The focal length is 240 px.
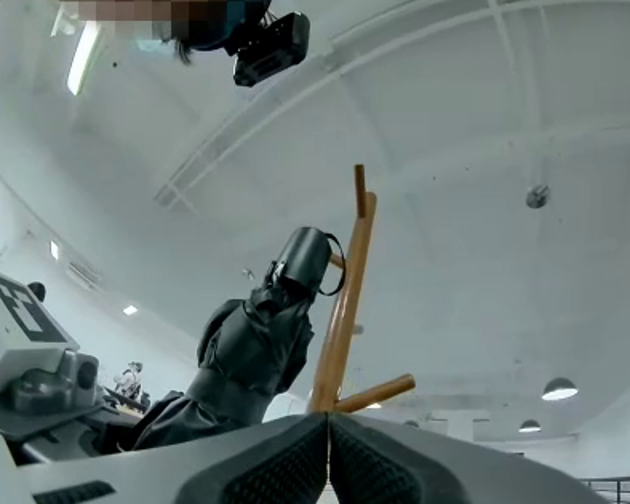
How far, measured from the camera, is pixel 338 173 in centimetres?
250.8

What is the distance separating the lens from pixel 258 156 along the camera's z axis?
8.434 feet

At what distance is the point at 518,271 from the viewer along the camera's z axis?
2494 millimetres

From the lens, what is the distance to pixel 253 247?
3.673 m

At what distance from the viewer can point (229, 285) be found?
4114 millimetres

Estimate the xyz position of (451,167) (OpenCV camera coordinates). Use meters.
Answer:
(1.287, -0.846, 2.091)

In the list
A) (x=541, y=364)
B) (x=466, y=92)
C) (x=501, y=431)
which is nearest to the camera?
(x=466, y=92)

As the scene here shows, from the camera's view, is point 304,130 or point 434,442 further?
point 304,130

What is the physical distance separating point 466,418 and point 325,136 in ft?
21.494

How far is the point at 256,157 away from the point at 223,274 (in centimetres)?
221.2

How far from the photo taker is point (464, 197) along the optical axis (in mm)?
2237

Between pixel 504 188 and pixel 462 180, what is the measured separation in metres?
0.445

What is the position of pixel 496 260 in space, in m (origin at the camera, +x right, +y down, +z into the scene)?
(2.242, 0.034, 2.547)

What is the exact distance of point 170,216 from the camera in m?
3.442

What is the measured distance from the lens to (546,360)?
3.070 m

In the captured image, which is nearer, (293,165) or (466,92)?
(466,92)

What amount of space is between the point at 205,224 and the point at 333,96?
8.529ft

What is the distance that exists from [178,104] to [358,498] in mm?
3073

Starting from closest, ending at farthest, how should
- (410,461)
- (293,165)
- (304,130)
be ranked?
1. (410,461)
2. (304,130)
3. (293,165)

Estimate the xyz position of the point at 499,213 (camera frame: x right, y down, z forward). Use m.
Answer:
(1.951, -0.471, 2.190)

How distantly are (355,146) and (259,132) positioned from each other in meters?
0.972

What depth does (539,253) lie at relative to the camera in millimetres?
2245
